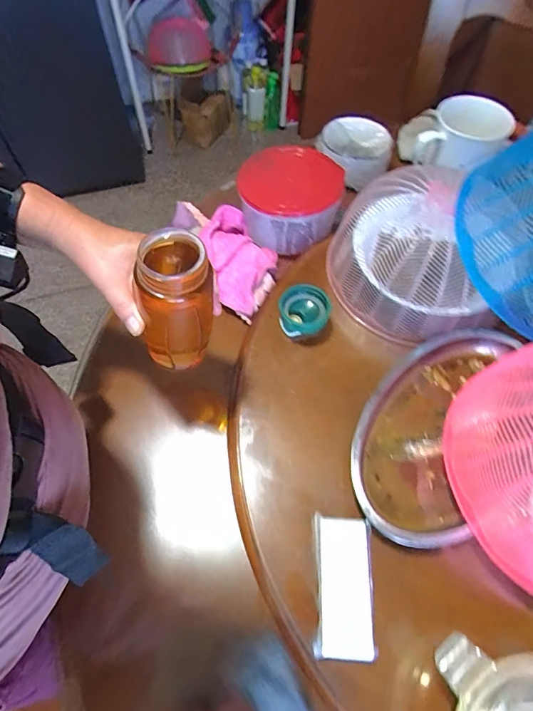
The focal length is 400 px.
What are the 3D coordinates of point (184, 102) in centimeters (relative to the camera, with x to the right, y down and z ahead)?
(-36.4, -112.6, 180.5)

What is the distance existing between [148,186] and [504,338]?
1.752m

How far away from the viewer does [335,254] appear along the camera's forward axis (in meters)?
0.562

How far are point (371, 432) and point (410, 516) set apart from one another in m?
0.092

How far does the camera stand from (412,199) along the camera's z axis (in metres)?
0.501

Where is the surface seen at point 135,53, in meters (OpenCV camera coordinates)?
(-0.516, -1.187, 1.589)

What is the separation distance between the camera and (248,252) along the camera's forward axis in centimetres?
58.7

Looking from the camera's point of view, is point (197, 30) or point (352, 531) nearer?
point (352, 531)

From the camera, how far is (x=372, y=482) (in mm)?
429

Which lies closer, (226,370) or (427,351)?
(427,351)

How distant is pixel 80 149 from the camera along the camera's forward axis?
1555 mm

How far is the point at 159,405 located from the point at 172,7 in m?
1.719

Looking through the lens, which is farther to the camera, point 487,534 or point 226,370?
point 226,370

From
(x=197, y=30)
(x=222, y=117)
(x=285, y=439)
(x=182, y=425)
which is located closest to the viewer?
(x=285, y=439)

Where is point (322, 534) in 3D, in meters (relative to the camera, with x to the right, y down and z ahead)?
(0.055, 0.176, 0.397)

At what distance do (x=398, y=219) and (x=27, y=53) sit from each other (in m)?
1.492

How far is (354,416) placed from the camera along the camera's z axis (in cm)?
46.7

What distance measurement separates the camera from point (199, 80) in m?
1.759

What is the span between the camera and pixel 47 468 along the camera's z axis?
28.5cm

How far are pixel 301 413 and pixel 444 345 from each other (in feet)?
0.649

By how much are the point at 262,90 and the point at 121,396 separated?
5.851 feet

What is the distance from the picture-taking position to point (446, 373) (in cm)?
49.1

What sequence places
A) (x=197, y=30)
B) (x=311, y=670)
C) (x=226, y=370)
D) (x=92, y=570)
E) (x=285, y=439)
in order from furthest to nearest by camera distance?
(x=197, y=30)
(x=226, y=370)
(x=285, y=439)
(x=311, y=670)
(x=92, y=570)
